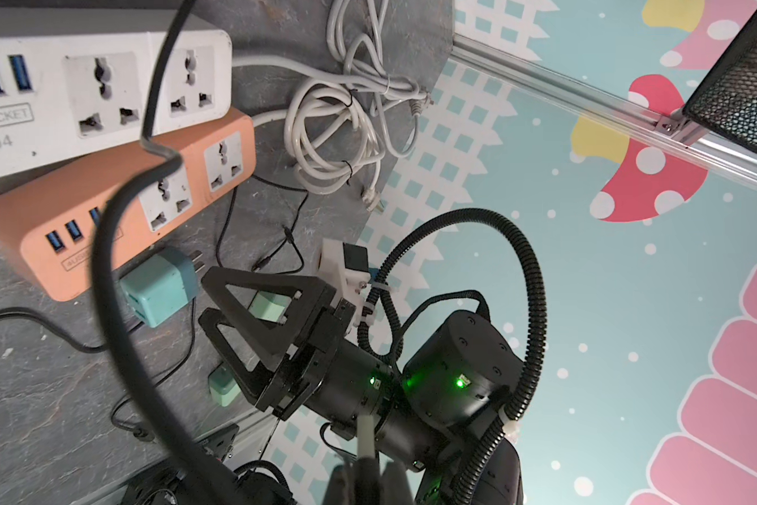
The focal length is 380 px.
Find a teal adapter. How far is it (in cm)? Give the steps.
Location: (159, 286)
Edges: (149, 258), (184, 306)
Span in pixels = sqrt((184 - 149)^2 + (306 - 258)^2) = 59 px
Actual span: about 4.3 cm
Depth = focal length * actual span / span in pixels = 380 * 4.3 / 59 = 27.7 cm
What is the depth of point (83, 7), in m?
0.180
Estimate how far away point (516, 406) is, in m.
0.237
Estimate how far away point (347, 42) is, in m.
0.389
